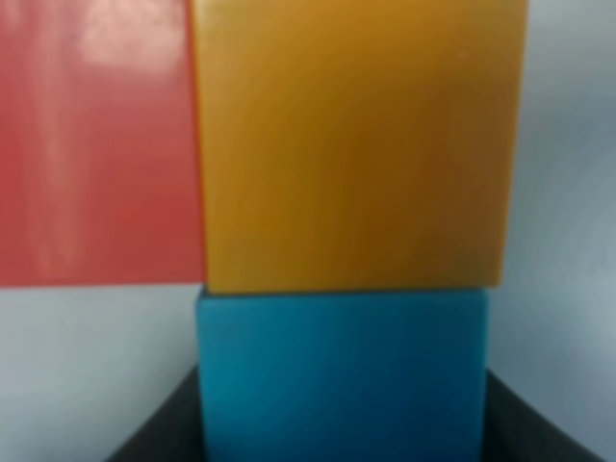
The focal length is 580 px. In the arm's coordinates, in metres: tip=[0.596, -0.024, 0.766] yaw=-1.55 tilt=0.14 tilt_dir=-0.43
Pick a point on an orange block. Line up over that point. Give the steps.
Orange block: at (341, 185)
Spot straight below the gripper: (322, 377)
Error right in the picture ≈ 0.000 m
Error up in the picture ≈ 0.044 m
Picture right, in the arm's axes = (cos(yaw), sin(yaw)) = (cos(-1.55), sin(-1.55)) = (0.021, -1.000)
Picture up, in the arm's axes = (-sin(yaw), cos(yaw)) = (1.000, 0.021)
Move = error right × picture right + error up × picture up = 0.000 × (0.021, -1.000) + 0.044 × (1.000, 0.021) = (0.044, 0.001) m
New position = tip + move = (0.596, -0.024) + (0.044, 0.001) = (0.640, -0.023) m
Distance to move = √(0.044² + 0.001²) = 0.044 m
Lined up to begin with (within 0.02 m)? 0.044 ≥ 0.02, so no
